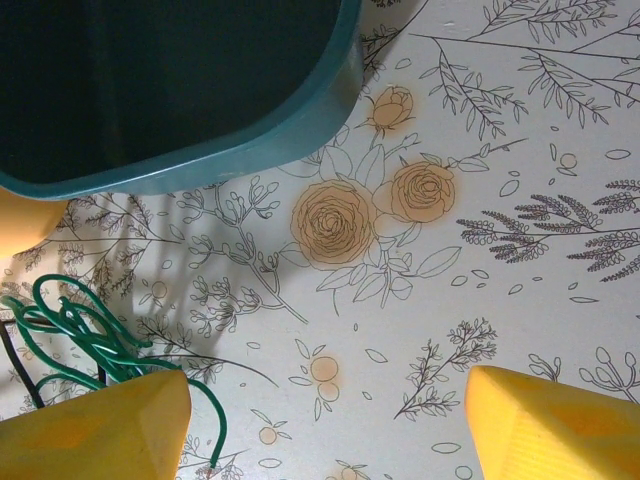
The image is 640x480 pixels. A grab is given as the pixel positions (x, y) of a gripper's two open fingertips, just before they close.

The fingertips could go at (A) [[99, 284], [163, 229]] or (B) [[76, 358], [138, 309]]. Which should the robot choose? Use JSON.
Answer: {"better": "B", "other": "finger_hits_object"}

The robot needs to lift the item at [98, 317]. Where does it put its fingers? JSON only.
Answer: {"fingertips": [[71, 358], [139, 281]]}

